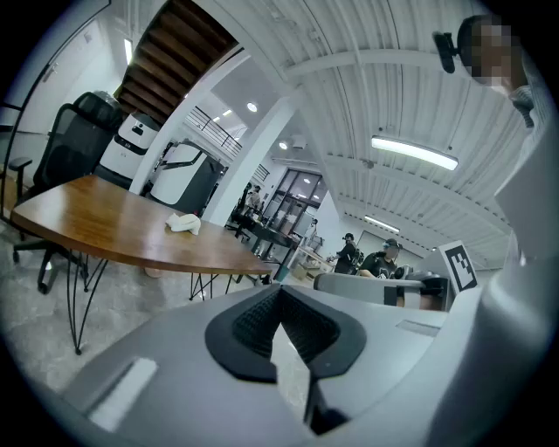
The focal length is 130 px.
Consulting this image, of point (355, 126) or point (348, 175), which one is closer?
point (355, 126)

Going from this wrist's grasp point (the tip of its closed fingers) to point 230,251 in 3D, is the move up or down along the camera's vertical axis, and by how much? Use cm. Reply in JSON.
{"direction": "down", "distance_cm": 10.2}

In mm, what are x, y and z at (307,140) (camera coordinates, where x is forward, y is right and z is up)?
(2260, 536, 1563)

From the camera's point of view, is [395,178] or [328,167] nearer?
[395,178]

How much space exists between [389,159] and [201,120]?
727.8 centimetres

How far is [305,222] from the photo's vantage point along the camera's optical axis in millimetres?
6809

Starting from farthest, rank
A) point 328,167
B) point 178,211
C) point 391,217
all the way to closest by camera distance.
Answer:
point 391,217 → point 328,167 → point 178,211

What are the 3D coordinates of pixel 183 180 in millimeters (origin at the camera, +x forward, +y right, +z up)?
(1348, -1145, 499)

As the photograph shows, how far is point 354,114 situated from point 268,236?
217.5 centimetres

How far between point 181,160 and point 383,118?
8.635 feet

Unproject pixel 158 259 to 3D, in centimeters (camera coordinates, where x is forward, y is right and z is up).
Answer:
(27.8, -32.9, -10.5)

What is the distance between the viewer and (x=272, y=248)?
7.511ft

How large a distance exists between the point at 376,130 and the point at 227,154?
21.899ft

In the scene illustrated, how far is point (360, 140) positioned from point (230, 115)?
23.647 ft

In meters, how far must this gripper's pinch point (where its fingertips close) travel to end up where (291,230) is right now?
6.875

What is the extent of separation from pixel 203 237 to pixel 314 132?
2.396m

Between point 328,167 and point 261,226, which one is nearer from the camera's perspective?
point 261,226

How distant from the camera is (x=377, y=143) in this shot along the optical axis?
137.4cm

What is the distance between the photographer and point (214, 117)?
5.365 m

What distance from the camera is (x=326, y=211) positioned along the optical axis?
5.822 m

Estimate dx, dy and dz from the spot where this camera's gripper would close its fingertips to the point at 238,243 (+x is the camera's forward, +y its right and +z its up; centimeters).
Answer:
(75.1, -28.5, -9.3)

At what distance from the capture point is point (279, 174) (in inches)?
303.71

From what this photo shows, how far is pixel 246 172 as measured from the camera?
4.788ft

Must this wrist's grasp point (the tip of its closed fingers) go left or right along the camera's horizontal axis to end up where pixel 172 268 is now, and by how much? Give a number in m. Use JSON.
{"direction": "left", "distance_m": 0.317}

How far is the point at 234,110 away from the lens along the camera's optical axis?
5273 millimetres

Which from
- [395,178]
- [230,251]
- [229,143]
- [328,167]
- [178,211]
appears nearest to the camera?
[230,251]

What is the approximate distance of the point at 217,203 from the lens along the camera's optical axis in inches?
53.57
